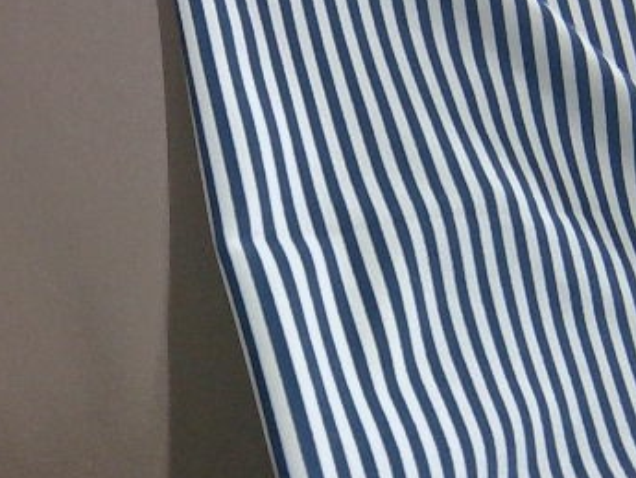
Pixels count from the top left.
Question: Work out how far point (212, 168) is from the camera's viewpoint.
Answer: I'd estimate 211 millimetres.

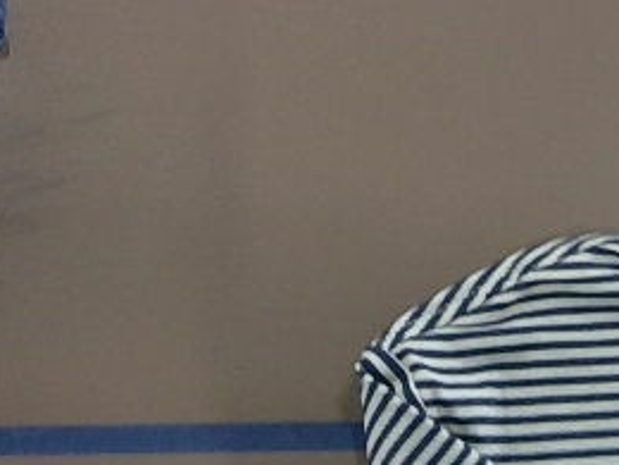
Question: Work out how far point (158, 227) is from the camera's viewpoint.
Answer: I'd estimate 420 millimetres.

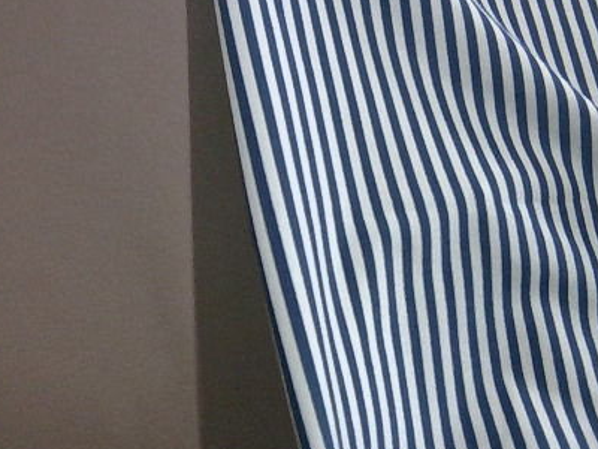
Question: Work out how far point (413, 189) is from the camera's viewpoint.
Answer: I'd estimate 214 millimetres.

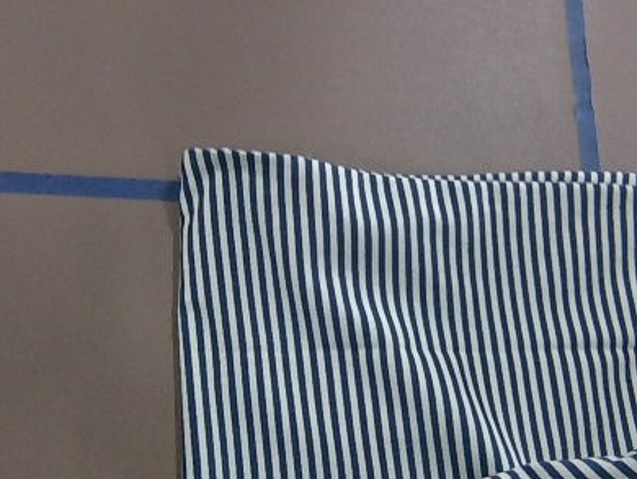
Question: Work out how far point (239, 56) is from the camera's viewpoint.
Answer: I'd estimate 374 millimetres.

